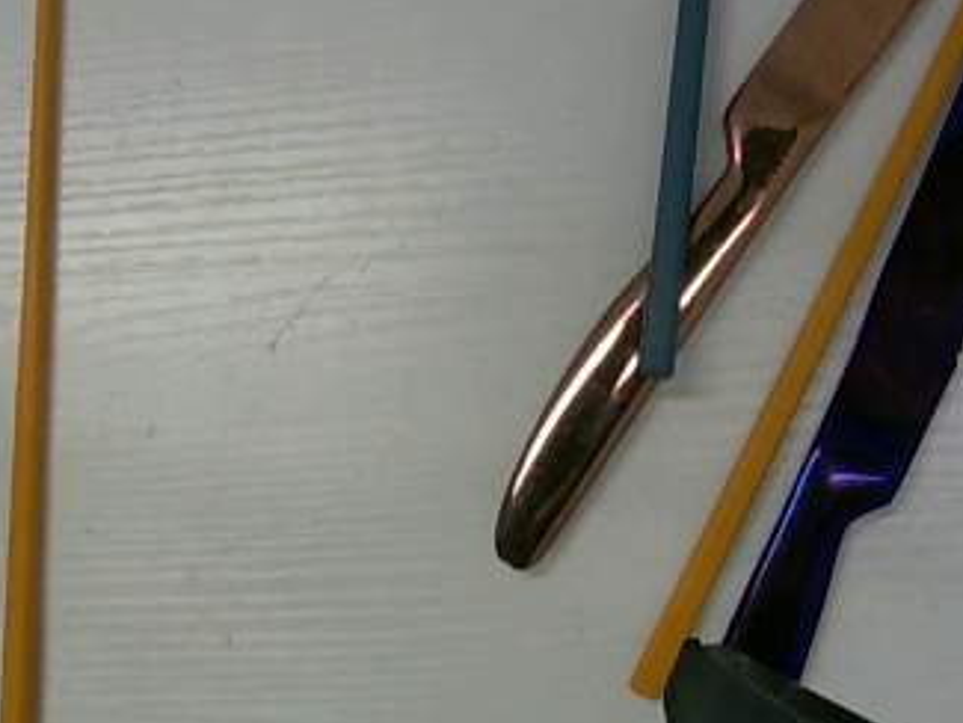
To wedge a folded napkin into the gap between the blue stick at (685, 66) and the lone orange stick at (34, 333), which side of the blue stick at (685, 66) should it go against, from the camera's view: right or left?
a) left
b) right
a
A vertical line starts at the photo's centre and slides sideways. To reach a side edge without ever crossing the blue stick at (685, 66), which way should it slide, right or left?
a) left
b) right
a
Plotting raw top-origin pixel (x, y) centers on a standard y-up chart, which point sits nearer the chart's bottom, the dark blue knife at (887, 365) or the blue stick at (685, 66)?
a) the dark blue knife
b) the blue stick
b
If the aim is to nudge the lone orange stick at (34, 333) so it ends up nearer the dark blue knife at (887, 365), should the gripper contact the lone orange stick at (34, 333) on its left or right side from the camera's perspective?
a) right
b) left
b
If you cut the picture in two and binned the half without the copper knife at (768, 96), which half, right or left, did you bin?
a) right
b) left
b
